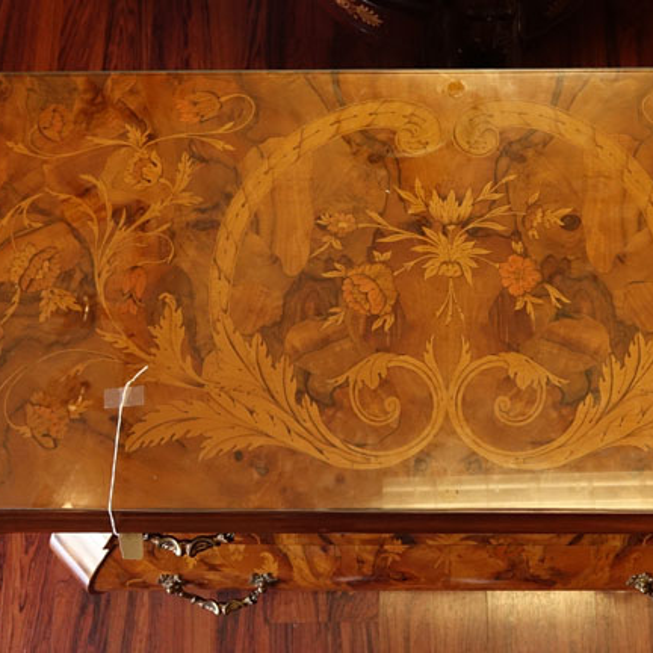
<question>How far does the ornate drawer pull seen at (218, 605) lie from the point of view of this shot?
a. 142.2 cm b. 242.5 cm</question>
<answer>a</answer>
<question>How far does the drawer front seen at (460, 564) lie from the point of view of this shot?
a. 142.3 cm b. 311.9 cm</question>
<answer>a</answer>
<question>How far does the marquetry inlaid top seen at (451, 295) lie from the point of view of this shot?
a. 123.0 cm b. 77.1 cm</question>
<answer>a</answer>
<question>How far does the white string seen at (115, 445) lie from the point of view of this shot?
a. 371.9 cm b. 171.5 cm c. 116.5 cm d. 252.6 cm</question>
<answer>c</answer>
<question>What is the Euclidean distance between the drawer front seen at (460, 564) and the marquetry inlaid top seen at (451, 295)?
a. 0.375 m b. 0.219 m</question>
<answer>a</answer>
